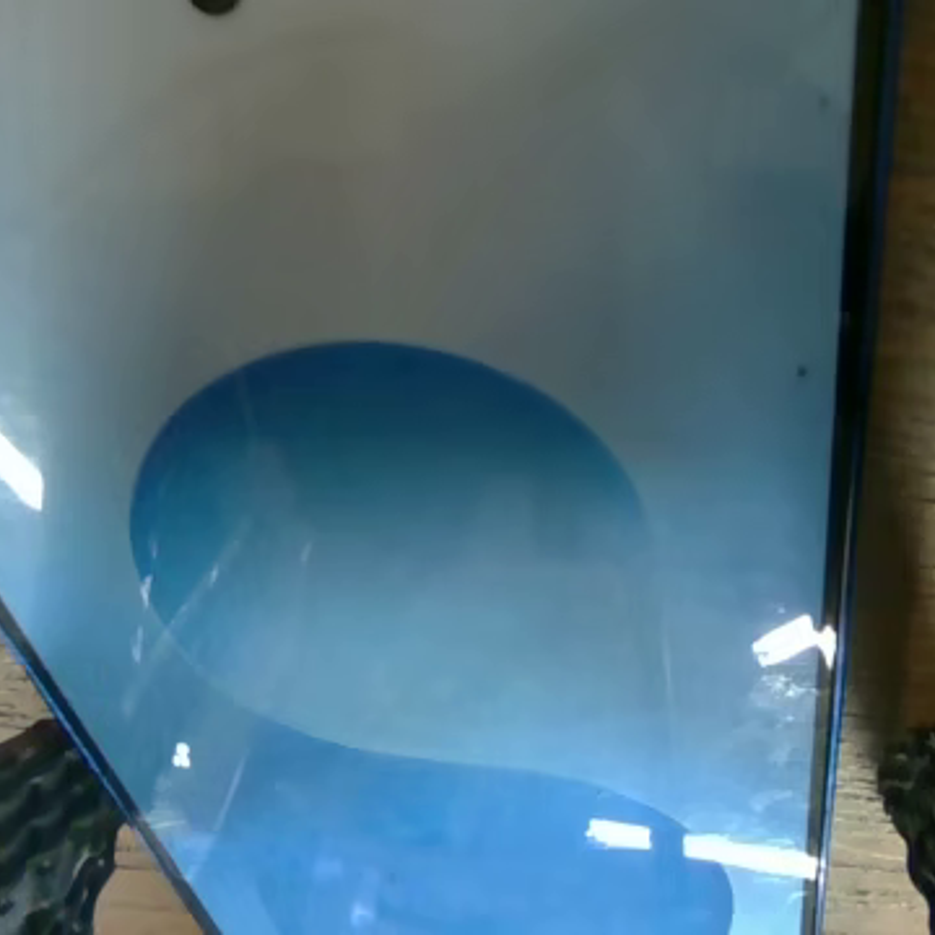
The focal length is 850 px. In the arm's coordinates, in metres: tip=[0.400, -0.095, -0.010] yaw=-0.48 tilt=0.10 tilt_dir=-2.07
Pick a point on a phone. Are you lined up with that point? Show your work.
Phone: at (331, 307)
Spot straight below the gripper: (517, 767)
Offset right in the image ≈ -0.015 m
Offset up in the image ≈ 0.054 m
Image right, in the arm's axes = (cos(yaw), sin(yaw)) = (cos(-0.48), sin(-0.48)) = (0.887, -0.462)
Image up, in the arm's axes = (-sin(yaw), cos(yaw)) = (0.462, 0.887)
Move = offset right × image right + offset up × image up = -0.015 × (0.887, -0.462) + 0.054 × (0.462, 0.887) = (0.012, 0.055) m
Target = tip + move = (0.400, -0.095) + (0.012, 0.055) = (0.412, -0.040) m
Length of the move = √(0.012² + 0.055²) = 0.056 m
Lined up (within 0.02 m)? 0.056 ≥ 0.02, so no
